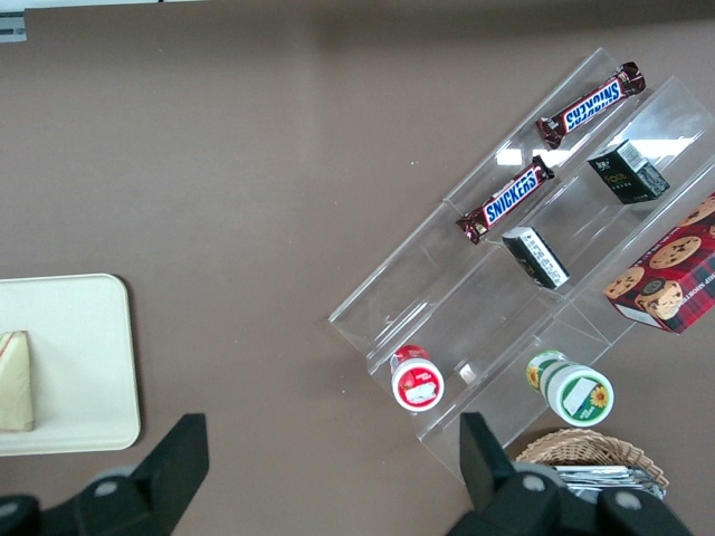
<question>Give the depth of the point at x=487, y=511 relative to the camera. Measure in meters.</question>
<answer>Relative to the camera, the point at x=487, y=511 sits at a depth of 0.091 m.</answer>
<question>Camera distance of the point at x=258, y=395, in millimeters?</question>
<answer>The point at x=258, y=395 has a depth from the camera of 633 mm.</answer>
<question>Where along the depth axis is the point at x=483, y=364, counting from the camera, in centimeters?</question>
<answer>Relative to the camera, the point at x=483, y=364 sits at a depth of 61.2 cm.</answer>
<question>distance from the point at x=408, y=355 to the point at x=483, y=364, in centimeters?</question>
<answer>The estimated distance from the point at x=483, y=364 to the point at x=408, y=355 is 20.8 cm.</answer>
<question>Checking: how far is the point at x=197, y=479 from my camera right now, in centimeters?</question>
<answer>In this image, the depth of the point at x=197, y=479 is roughly 13.4 cm.</answer>
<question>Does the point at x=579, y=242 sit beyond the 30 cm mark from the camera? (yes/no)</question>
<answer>Yes</answer>
